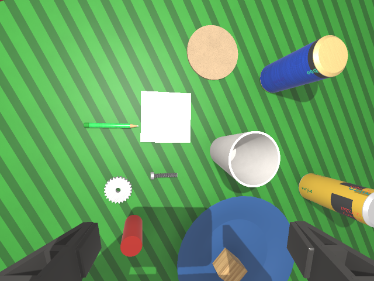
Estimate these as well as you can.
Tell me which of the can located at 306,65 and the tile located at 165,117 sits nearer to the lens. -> The can
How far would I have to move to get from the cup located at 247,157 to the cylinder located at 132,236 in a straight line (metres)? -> About 0.215 m
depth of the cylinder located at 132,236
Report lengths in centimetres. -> About 29.1 cm
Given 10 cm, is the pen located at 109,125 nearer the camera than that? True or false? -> False
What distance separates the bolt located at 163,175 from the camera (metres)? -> About 0.361 m
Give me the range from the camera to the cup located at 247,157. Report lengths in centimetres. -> About 35.5 cm
